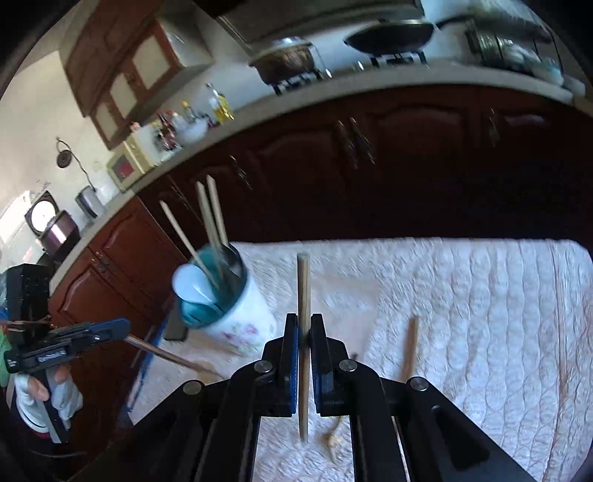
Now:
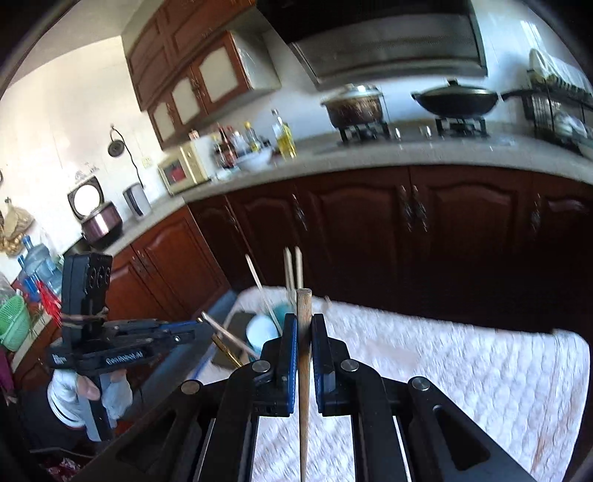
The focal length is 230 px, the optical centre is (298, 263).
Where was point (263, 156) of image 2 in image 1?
[199, 127]
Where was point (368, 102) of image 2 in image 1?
[295, 52]
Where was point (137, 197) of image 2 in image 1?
[89, 200]
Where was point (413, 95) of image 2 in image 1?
[345, 40]
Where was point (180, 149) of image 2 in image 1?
[124, 144]
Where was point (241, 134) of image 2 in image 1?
[180, 114]
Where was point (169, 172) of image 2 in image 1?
[118, 169]
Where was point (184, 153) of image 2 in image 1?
[128, 146]
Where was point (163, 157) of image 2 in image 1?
[110, 155]
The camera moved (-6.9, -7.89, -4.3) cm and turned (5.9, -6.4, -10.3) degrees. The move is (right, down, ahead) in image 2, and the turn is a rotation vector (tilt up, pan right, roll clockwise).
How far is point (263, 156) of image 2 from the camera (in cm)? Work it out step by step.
Same point in image 1: (199, 127)
Lens distortion: too large to triangulate
Depth ≈ 89.0 cm
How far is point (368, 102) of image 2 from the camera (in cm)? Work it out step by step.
Same point in image 1: (295, 52)
Lens distortion: too large to triangulate
Depth ≈ 63.7 cm
